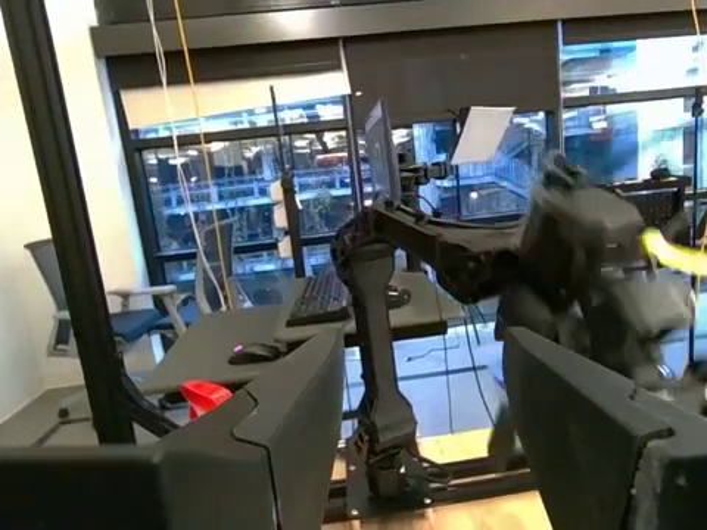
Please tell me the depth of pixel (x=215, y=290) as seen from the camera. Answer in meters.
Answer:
~3.2 meters.
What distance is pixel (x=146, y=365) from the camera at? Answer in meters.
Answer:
~3.3 meters.
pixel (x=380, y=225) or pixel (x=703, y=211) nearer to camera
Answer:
Pixel (x=380, y=225).
